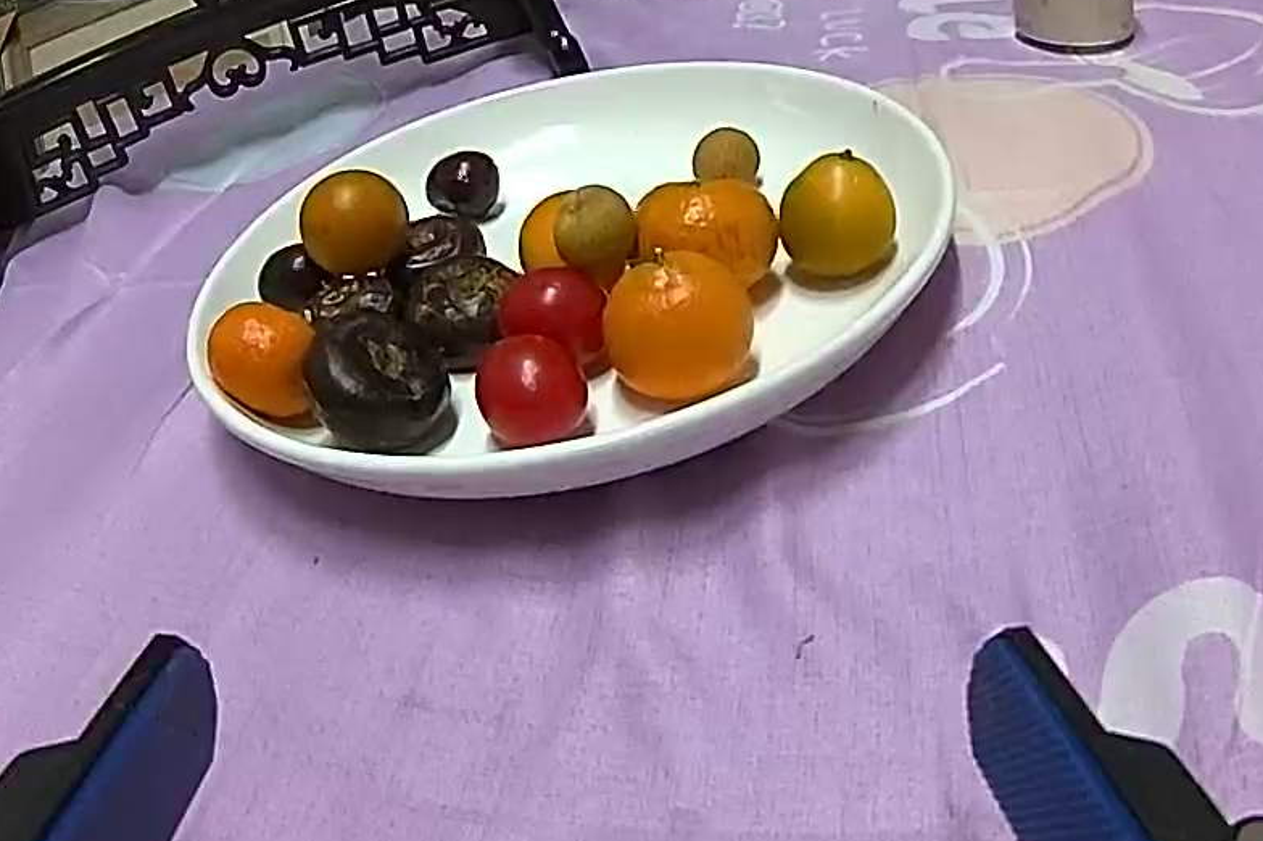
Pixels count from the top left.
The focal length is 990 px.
If this photo were flipped left-to-right, would the dark cherry at (464,187) appear to the left or right of the small tan-yellow round fruit at (840,216)? right
Shove the small tan-yellow round fruit at (840,216) toward the dark cherry at (464,187): does it go left or right in this picture? left
